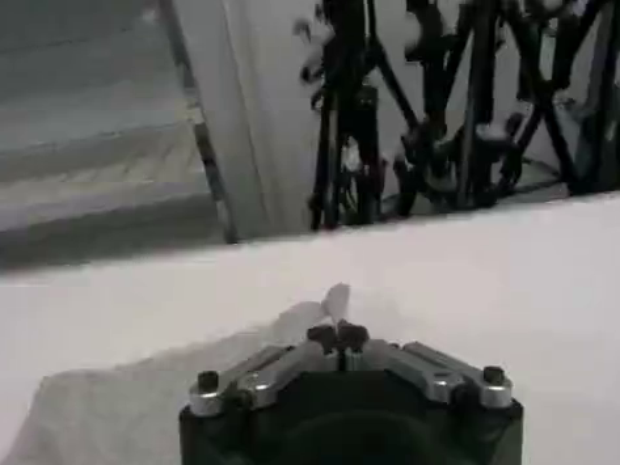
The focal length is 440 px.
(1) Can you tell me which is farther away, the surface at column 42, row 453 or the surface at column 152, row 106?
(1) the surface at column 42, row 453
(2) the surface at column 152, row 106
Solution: 2
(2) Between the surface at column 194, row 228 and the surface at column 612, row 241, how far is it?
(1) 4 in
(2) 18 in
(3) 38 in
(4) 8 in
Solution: 3
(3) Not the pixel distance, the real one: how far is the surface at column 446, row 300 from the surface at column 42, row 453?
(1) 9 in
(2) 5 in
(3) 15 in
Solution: 1
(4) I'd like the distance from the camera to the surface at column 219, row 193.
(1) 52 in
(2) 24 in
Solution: 2
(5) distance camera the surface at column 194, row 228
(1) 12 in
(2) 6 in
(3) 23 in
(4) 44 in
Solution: 4
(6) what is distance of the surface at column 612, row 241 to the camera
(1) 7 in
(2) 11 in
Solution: 2
